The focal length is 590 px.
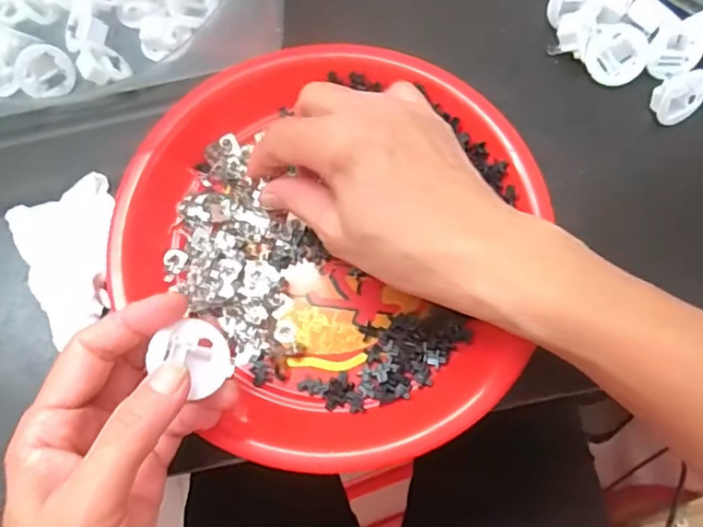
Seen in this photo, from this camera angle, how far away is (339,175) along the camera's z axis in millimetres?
240

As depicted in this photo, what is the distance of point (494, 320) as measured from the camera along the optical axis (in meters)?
0.23

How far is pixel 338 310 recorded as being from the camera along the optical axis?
1.054 ft

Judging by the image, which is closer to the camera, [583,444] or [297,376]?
[297,376]

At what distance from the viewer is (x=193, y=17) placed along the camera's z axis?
37.3cm

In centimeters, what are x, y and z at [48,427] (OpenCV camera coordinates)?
(-11.7, 6.3, 22.4)

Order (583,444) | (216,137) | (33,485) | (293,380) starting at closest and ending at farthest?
1. (33,485)
2. (293,380)
3. (216,137)
4. (583,444)

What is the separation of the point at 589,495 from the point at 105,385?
0.40m

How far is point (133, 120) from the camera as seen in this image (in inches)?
14.48

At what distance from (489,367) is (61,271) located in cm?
23.4

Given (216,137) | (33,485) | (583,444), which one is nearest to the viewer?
(33,485)

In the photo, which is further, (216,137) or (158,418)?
(216,137)

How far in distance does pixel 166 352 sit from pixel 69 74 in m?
0.22

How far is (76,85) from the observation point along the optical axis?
0.37m

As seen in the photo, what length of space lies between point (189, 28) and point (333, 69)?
0.10 m

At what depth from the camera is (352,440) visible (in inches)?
11.61

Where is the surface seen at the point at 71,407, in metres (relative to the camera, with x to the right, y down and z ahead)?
(-0.111, 0.057, 0.231)

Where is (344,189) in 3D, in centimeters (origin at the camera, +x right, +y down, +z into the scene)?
(-0.3, -3.0, 24.1)

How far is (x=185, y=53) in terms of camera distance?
36.5 cm

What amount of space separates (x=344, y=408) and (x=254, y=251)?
9.9cm

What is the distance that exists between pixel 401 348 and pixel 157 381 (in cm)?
13.2

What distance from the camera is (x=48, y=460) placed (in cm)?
22.1

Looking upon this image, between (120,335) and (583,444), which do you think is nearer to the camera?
(120,335)
